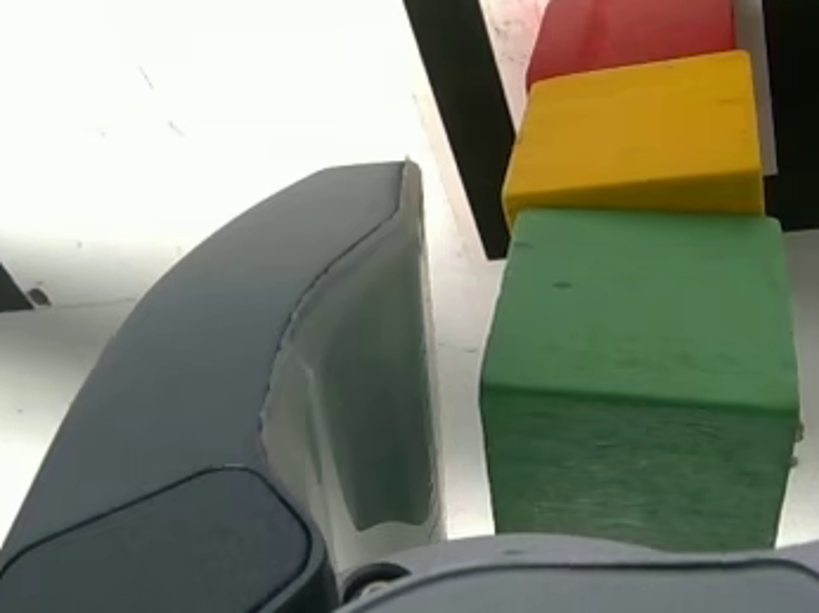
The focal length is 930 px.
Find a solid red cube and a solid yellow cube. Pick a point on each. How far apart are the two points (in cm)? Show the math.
Solid red cube: pixel (659, 20), depth ≈ 18.7 cm
Solid yellow cube: pixel (621, 131), depth ≈ 14.5 cm
Difference in the image plane ≈ 3.3 cm
Depth difference = 18.7 − 14.5 = 4.2 cm
Total distance = √(difference in the image plane² + depth difference²) = √(3.3² + 4.2²) = 5.3 cm
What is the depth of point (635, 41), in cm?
18.2
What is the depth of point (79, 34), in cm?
24.8
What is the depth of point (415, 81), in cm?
23.4
